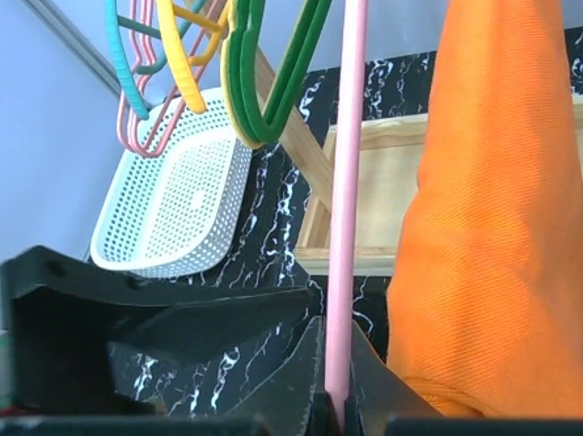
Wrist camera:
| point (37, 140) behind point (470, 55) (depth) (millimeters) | 797 |
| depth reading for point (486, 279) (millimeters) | 171 |
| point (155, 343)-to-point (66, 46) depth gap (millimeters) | 839 |
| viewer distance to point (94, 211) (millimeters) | 1107 |
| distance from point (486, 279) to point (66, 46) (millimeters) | 1087 |
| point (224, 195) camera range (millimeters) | 790 |
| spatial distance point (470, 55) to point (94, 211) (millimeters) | 1017 |
